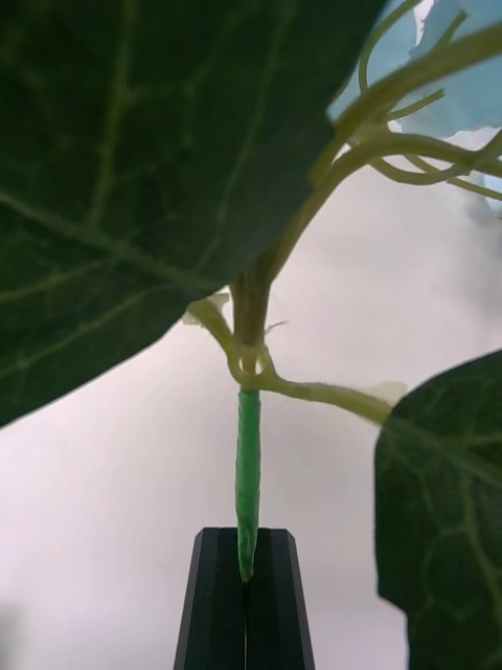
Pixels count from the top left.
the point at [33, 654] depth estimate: 0.248 metres.
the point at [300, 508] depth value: 0.273 metres.
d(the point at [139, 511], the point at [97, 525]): 0.027 metres.
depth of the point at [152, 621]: 0.258 metres.
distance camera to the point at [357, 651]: 0.275 metres.
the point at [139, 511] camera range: 0.259 metres.
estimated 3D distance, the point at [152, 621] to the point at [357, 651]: 0.140 metres.
